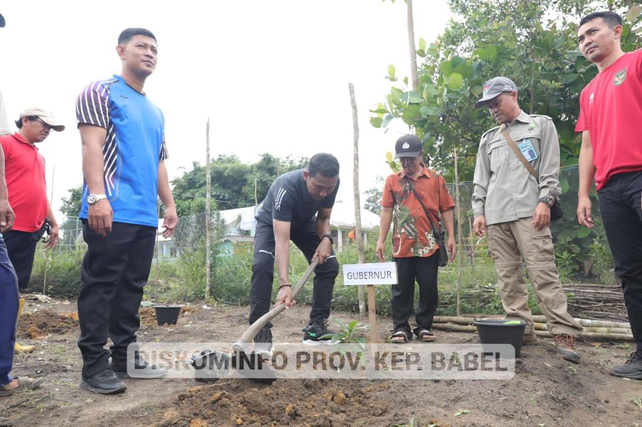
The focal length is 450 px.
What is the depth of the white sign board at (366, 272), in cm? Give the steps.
Endpoints: (342, 276), (397, 272)
True size ≈ 35.8 cm
Apparent size = √((397 - 342)² + (276 - 272)²) = 55 px
Distance from the camera = focal length × true size / apparent size = 450 × 35.8 / 55 = 292.9 cm
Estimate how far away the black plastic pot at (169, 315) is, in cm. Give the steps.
Endpoints: (154, 308), (181, 308)
True size ≈ 31.7 cm
Apparent size = 181 - 154 = 27 px
Distance from the camera = focal length × true size / apparent size = 450 × 31.7 / 27 = 528.3 cm
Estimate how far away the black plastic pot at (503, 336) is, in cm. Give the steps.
Endpoints: (473, 323), (526, 323)
True size ≈ 33.1 cm
Apparent size = 526 - 473 = 53 px
Distance from the camera = focal length × true size / apparent size = 450 × 33.1 / 53 = 281.0 cm
